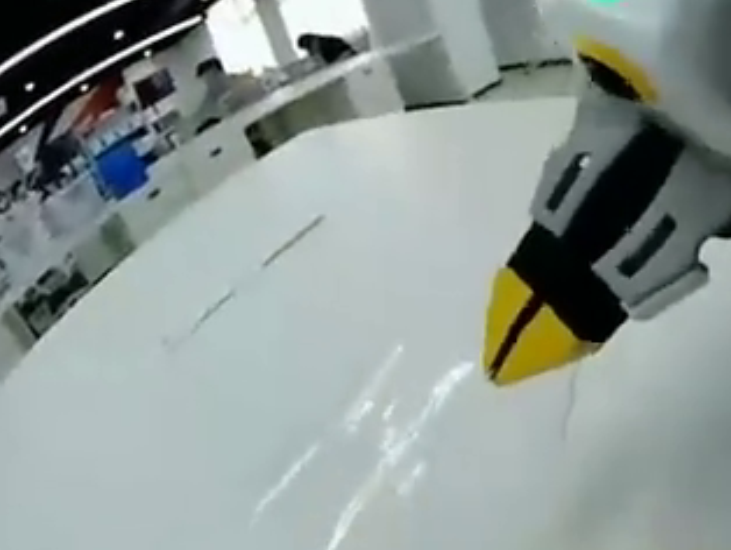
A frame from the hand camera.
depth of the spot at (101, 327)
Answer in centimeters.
76.1 cm
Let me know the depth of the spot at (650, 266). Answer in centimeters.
14.7 cm
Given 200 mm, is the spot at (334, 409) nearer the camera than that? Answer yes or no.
no
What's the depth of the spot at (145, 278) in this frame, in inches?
33.6 in
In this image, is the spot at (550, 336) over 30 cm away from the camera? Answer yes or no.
no
